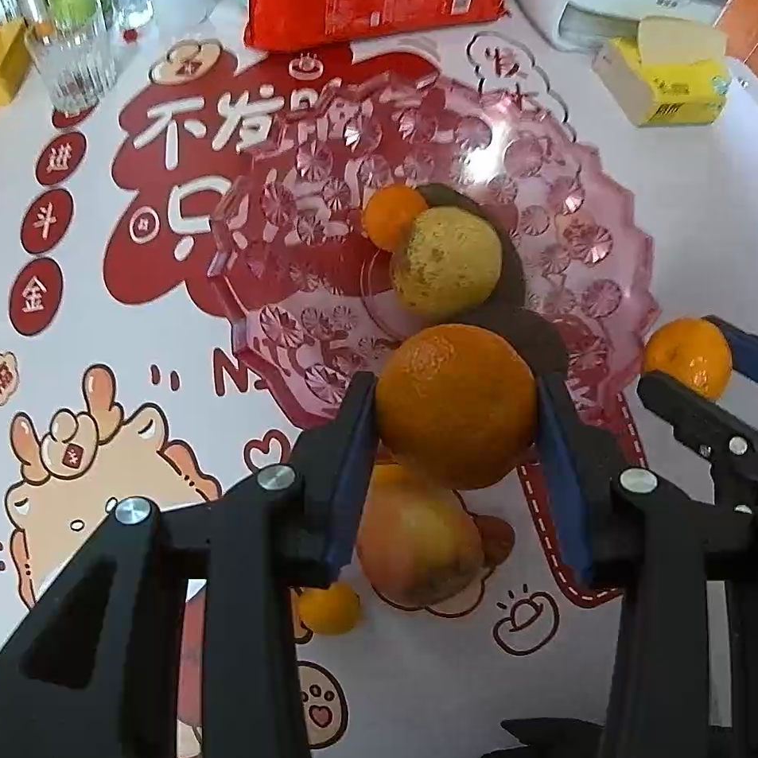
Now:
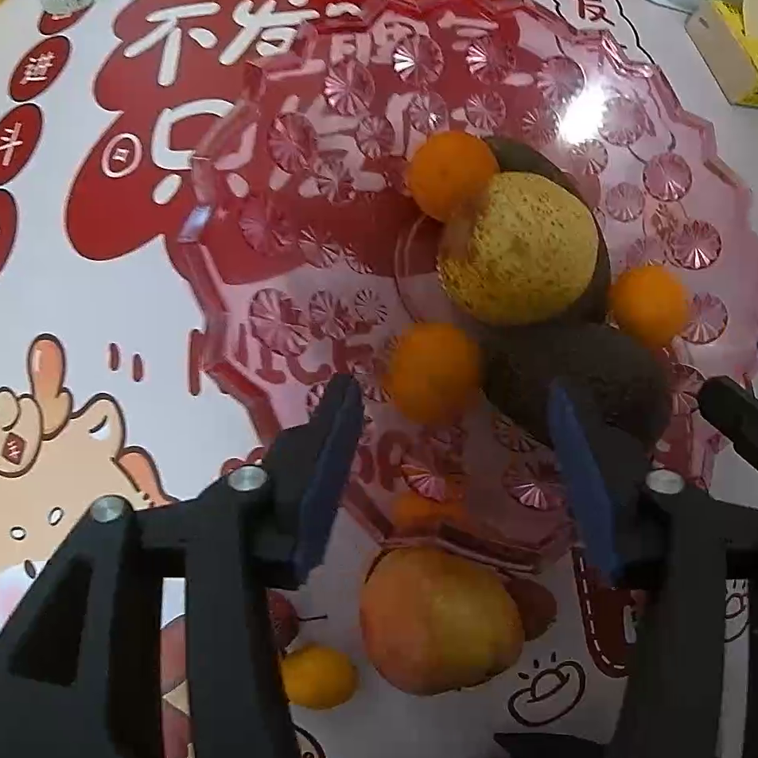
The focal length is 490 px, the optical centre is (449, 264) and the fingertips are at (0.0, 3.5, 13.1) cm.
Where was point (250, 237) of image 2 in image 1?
[256, 272]
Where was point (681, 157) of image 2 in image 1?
[574, 179]
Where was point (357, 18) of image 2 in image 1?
[314, 108]
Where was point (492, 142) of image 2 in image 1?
[423, 189]
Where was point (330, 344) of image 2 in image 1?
[319, 345]
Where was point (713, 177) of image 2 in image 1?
[603, 190]
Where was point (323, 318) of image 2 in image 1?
[311, 326]
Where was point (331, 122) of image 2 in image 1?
[303, 187]
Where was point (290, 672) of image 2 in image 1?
[306, 601]
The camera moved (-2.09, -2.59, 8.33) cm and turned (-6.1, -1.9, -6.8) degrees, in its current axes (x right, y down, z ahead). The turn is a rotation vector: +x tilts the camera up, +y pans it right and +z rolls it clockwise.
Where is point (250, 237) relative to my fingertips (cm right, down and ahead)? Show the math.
Match in image 1: (256, 272)
Lens distortion: small
With the camera's turn undone = (256, 272) rotated by (6.1, 1.9, 6.8) degrees = (277, 198)
Parallax in y = 198 − 237 = -39 px
Pixels from centre = 198 − 264 = -66 px
Depth = (focal length × move down − pixels from centre × move ahead) ÷ parallax = (490 × (-2.59) − (-66) × 8.33) ÷ (-39) = (-1269.1 − (-549.78)) ÷ (-39) = -719.32 ÷ (-39) = 18.4 cm
Right of the camera ≈ -8.0 cm
Down from the camera ≈ -1.1 cm
From the fingertips = (right, down, depth) − fingertips = (-8.0, -1.1, 18.4) − (0.0, 3.5, 13.1) = (-8.0, -4.6, 5.3) cm
If I closed now, would that point be between the fingertips? no
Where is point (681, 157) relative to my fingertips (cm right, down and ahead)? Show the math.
Match in image 1: (574, 179)
Lens distortion: too large to triangulate
Estimated depth ≈ 25.6 cm
Right of the camera ≈ 13.4 cm
Down from the camera ≈ -6.2 cm
From the fingertips = (right, down, depth) − fingertips = (13.4, -6.2, 25.6) − (0.0, 3.5, 13.1) = (13.4, -9.7, 12.5) cm
If I closed now, would that point be between the fingertips? no
